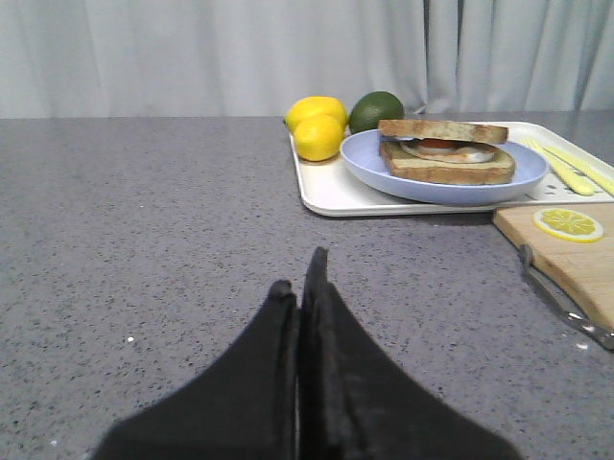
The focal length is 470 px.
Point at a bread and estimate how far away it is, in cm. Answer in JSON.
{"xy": [404, 165], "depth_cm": 51.2}
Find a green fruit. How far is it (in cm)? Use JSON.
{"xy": [376, 105], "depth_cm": 63.7}
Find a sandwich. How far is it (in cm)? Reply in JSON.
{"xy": [425, 150], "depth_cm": 52.9}
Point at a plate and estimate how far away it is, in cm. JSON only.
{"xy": [533, 165], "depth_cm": 52.8}
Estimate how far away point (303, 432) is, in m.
0.089
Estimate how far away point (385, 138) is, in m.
0.603
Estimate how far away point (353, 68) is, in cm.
76.5
